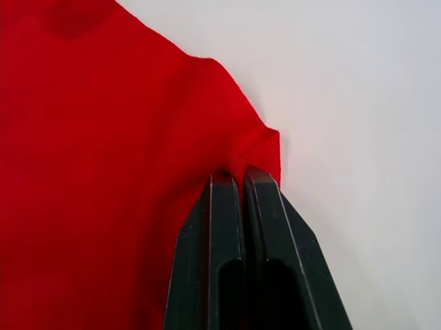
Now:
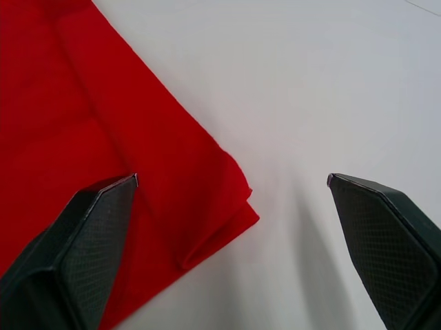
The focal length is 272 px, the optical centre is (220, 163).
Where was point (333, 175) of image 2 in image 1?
on the gripper
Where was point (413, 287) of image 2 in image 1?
on the gripper
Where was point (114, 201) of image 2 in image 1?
on the gripper
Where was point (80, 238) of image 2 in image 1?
on the gripper
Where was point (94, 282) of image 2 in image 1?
on the gripper
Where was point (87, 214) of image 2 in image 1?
on the gripper
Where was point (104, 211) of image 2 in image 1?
on the gripper
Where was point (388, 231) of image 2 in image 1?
on the gripper
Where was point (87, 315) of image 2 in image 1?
on the gripper
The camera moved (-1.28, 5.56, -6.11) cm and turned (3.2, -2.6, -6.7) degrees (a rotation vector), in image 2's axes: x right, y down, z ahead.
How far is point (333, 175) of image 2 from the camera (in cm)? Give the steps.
In image 1: it moves with the camera, so can't triangulate
Depth by eye ≈ 10.6 cm
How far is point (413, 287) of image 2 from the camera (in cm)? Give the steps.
In image 1: it moves with the camera, so can't triangulate
Depth by eye ≈ 5.9 cm
